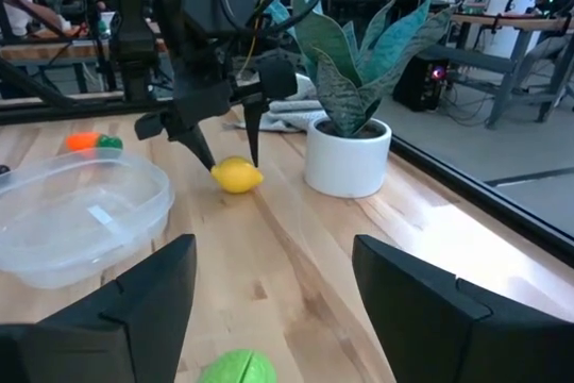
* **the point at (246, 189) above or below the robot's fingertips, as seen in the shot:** Above
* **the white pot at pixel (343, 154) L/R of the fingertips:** Right
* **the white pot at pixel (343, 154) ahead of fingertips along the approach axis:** 28.1 centimeters
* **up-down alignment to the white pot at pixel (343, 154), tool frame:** Down by 4.4 centimeters
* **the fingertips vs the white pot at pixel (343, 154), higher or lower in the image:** Lower
